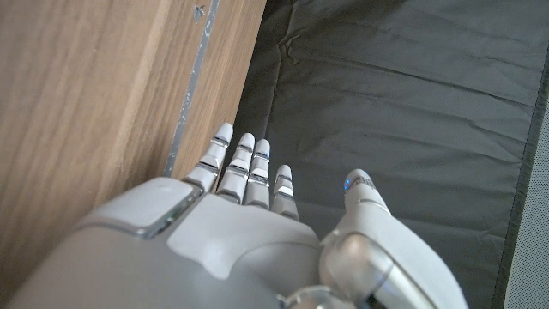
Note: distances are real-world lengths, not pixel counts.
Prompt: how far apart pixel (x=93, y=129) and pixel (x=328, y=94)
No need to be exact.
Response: Around 19 inches.

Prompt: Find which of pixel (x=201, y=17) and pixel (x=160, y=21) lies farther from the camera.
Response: Pixel (x=201, y=17).

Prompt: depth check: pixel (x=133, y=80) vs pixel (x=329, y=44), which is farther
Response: Pixel (x=329, y=44).

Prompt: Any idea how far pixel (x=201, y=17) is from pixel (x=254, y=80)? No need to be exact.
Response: Around 12 inches.

